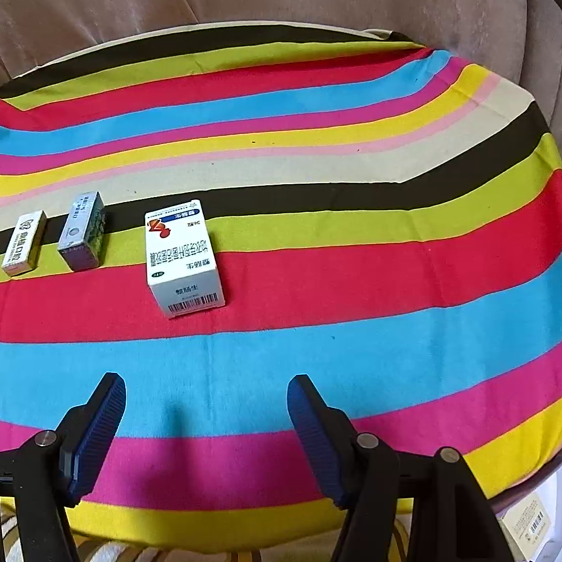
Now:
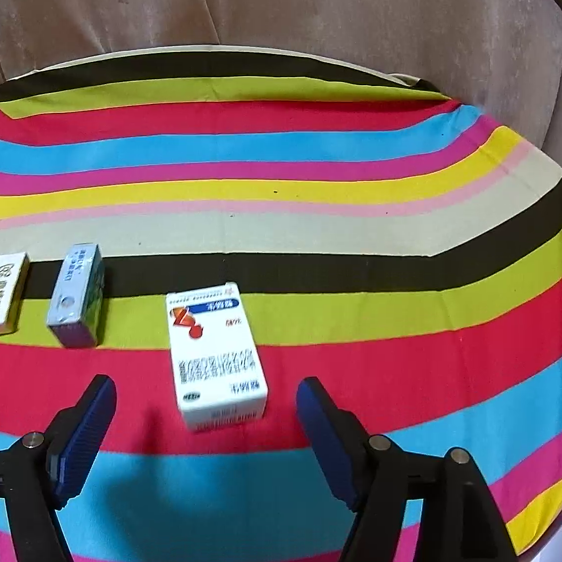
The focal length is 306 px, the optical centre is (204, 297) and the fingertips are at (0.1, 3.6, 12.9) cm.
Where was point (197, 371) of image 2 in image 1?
[163, 257]
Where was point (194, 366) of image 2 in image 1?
[162, 254]
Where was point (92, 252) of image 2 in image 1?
[93, 197]
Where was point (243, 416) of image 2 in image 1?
[205, 296]
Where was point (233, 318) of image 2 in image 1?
[194, 221]
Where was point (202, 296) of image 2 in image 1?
[172, 210]
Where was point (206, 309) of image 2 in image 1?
[174, 218]
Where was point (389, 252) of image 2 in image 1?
[357, 180]
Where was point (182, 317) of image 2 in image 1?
[156, 225]
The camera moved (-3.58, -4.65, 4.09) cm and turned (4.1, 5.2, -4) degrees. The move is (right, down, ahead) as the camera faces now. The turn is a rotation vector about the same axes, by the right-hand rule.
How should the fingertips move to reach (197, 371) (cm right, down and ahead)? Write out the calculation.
Match in image 1: (163, 257)
Lens distortion: small
With the camera's turn undone = (163, 257) rotated by (-4.1, -5.2, 4) degrees = (137, 275)
Parallax in y = 275 - 371 = -96 px
Pixels from centre = 275 - 297 = -22 px
Depth = (focal length * move down - pixels from centre * move ahead) / parallax = (306 * (-4.65) - (-22) * 4.09) / (-96) = (-1422.9 - (-89.98)) / (-96) = -1332.92 / (-96) = 13.9 cm
Right of the camera = (x - centre x) * depth / focal length = (197 - 204) * 13.9 / 306 = -0.3 cm
Down from the camera = (y - centre y) * depth / focal length = (371 - 297) * 13.9 / 306 = 3.4 cm
From the fingertips = (right, down, depth) - fingertips = (-0.3, 3.4, 13.9) - (0.1, 3.6, 12.9) = (-0.4, -0.2, 1.0) cm
Is that point where the fingertips would close? maybe
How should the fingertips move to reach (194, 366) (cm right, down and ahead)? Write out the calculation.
Match in image 1: (162, 254)
Lens distortion: small
With the camera's turn undone = (162, 254) rotated by (-4.1, -5.2, 4) degrees = (136, 272)
Parallax in y = 272 - 366 = -94 px
Pixels from centre = 272 - 297 = -25 px
Depth = (focal length * move down - pixels from centre * move ahead) / parallax = (306 * (-4.65) - (-25) * 4.09) / (-94) = (-1422.9 - (-102.25)) / (-94) = -1320.65 / (-94) = 14.0 cm
Right of the camera = (x - centre x) * depth / focal length = (194 - 204) * 14.0 / 306 = -0.5 cm
Down from the camera = (y - centre y) * depth / focal length = (366 - 297) * 14.0 / 306 = 3.2 cm
From the fingertips = (right, down, depth) - fingertips = (-0.5, 3.2, 14.0) - (0.1, 3.6, 12.9) = (-0.6, -0.4, 1.1) cm
Is that point where the fingertips would close? maybe
